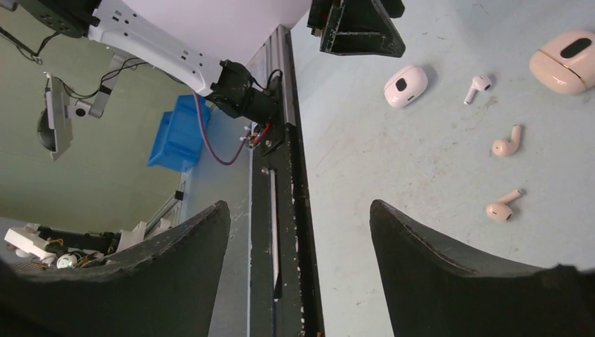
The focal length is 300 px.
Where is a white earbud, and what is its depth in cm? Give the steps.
Position in the image: (504, 147)
Edge pixels: (495, 153), (521, 133)
Apparent span = √((521 - 495)² + (153 - 133)²) = 33 px
Real span ≈ 2.8 cm
Depth = focal length · real span / apparent span = 300 · 2.8 / 33 = 25.5 cm
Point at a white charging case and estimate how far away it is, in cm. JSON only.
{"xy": [405, 86], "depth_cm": 36.1}
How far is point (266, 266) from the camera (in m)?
0.479
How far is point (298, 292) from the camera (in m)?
0.410
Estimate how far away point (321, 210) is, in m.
0.437
